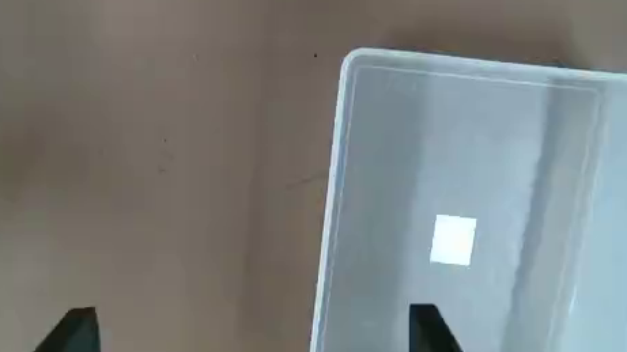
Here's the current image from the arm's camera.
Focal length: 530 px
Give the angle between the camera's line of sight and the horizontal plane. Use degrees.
~75°
